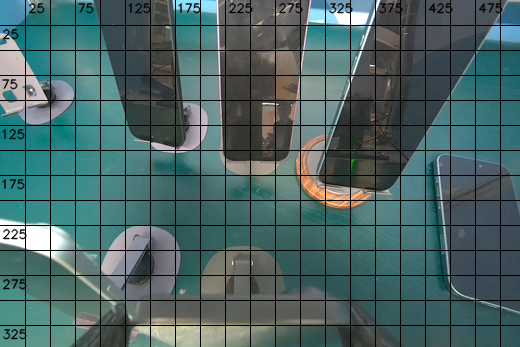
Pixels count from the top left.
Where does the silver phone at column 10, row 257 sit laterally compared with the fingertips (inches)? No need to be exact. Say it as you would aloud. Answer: Left by three inches
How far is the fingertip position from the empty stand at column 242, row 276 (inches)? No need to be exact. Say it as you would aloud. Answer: Five inches
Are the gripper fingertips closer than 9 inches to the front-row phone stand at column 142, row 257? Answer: Yes
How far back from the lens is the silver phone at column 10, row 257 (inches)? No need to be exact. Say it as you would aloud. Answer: Three inches
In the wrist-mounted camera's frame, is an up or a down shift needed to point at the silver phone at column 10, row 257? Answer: Up
